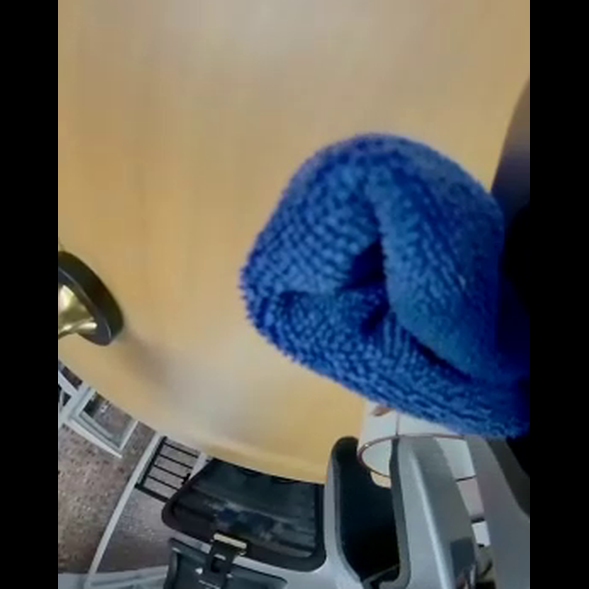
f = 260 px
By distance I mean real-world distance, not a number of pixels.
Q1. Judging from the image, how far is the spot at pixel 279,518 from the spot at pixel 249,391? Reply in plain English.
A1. approx 59.6 centimetres

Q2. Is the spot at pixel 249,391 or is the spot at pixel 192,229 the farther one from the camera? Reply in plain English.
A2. The spot at pixel 249,391 is more distant.

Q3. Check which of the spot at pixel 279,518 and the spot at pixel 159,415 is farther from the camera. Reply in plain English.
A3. The spot at pixel 279,518, it's more distant.

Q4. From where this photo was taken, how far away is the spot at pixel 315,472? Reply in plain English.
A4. The depth is 44.9 centimetres.

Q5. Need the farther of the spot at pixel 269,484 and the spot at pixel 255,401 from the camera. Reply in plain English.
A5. Looks like the spot at pixel 269,484.

